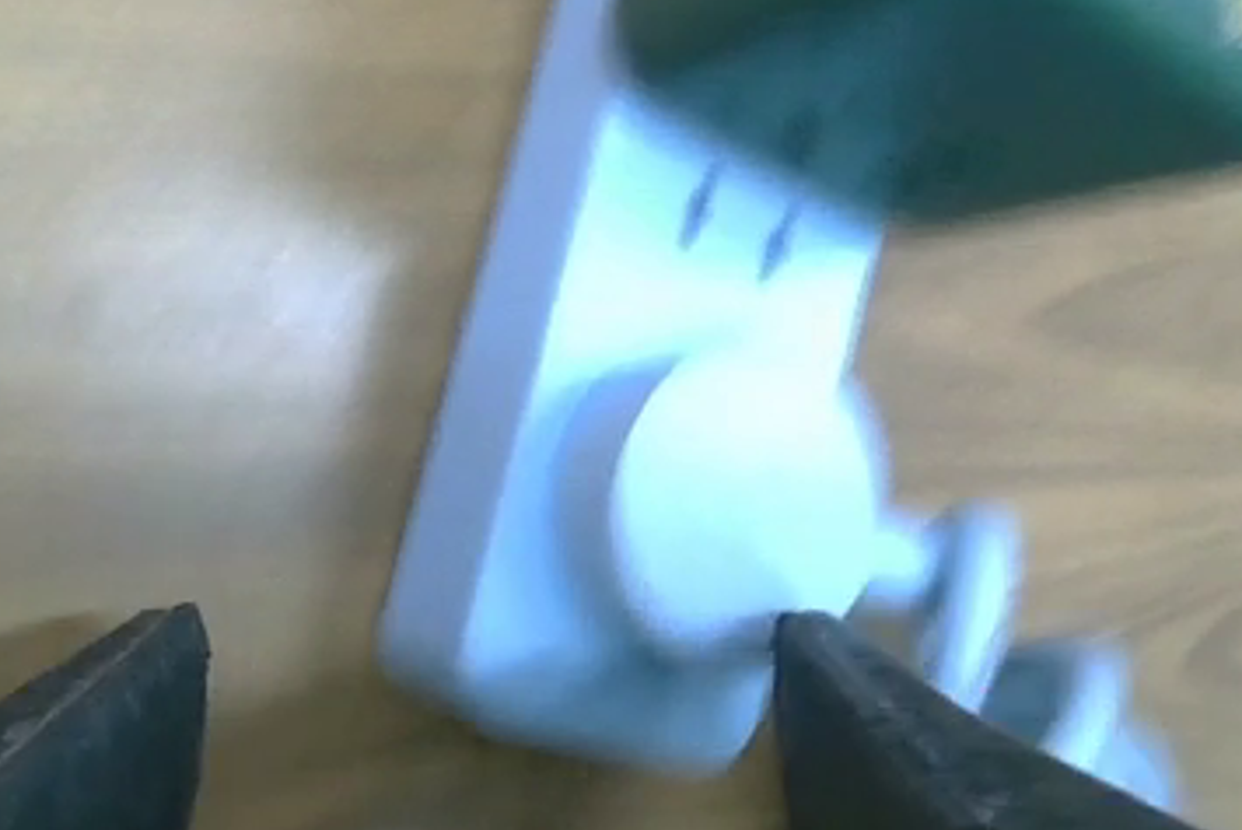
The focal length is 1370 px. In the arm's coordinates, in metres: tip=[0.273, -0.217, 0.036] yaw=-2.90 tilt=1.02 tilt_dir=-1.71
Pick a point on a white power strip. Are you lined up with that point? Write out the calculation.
White power strip: at (652, 250)
Where the gripper would land if lowered straight down: (472, 636)
Offset right in the picture ≈ 0.024 m
Offset up in the picture ≈ 0.044 m
Picture right, in the arm's axes = (cos(yaw), sin(yaw)) = (cos(-2.90), sin(-2.90)) = (-0.971, -0.239)
Picture up, in the arm's axes = (-sin(yaw), cos(yaw)) = (0.239, -0.971)
Move = offset right × picture right + offset up × picture up = 0.024 × (-0.971, -0.239) + 0.044 × (0.239, -0.971) = (-0.013, -0.048) m
New position = tip + move = (0.273, -0.217) + (-0.013, -0.048) = (0.260, -0.265) m
Length of the move = √((-0.013)² + (-0.048)²) = 0.050 m
Lined up (within 0.02 m)? 0.050 ≥ 0.02, so no
